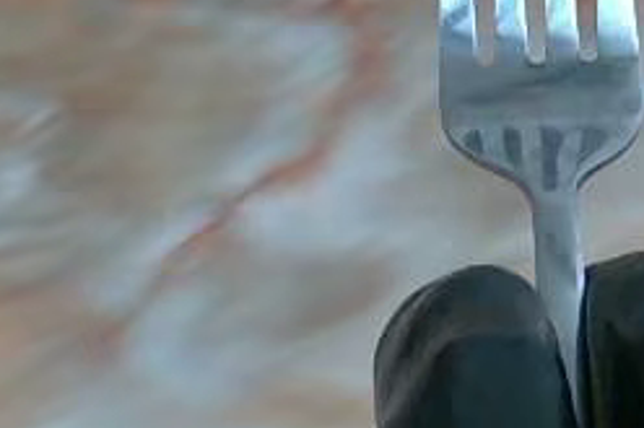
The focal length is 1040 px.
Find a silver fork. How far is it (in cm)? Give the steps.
Location: (546, 115)
Edge pixels: (440, 99), (642, 99)
Span in pixels = 642 - 440 = 202 px
Real span ≈ 2.3 cm
Distance from the camera = focal length · real span / span in pixels = 1040 · 2.3 / 202 = 11.8 cm
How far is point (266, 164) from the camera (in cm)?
41.6
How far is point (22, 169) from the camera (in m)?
0.405
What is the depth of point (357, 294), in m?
0.340
